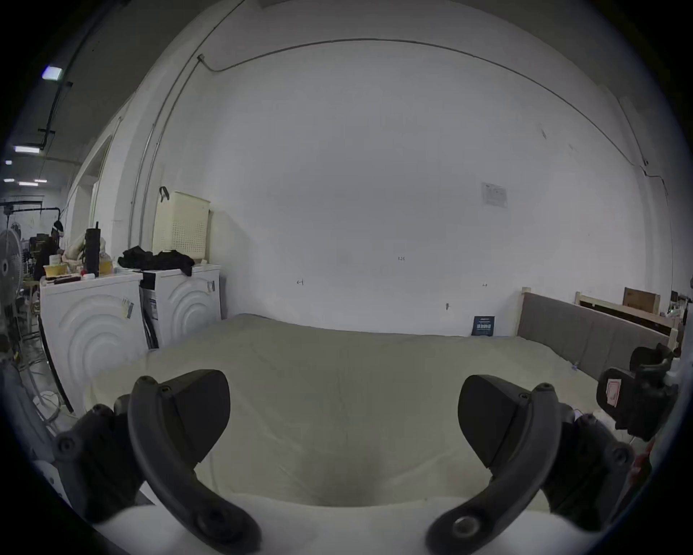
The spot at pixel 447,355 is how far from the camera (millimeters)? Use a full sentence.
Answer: The distance from the camera to the spot at pixel 447,355 is 893 mm.
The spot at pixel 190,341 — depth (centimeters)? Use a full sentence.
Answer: From the viewpoint of this photo, the spot at pixel 190,341 is 77.2 cm away.
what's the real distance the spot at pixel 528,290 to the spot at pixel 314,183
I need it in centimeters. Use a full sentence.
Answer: A straight line from the spot at pixel 528,290 to the spot at pixel 314,183 would be 166.8 cm long.
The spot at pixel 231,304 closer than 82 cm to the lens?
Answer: no
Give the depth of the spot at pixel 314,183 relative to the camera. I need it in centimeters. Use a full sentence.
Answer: The depth of the spot at pixel 314,183 is 126.8 cm.
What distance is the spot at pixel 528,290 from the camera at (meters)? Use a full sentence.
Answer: The z-distance from the camera to the spot at pixel 528,290 is 1.069 m.
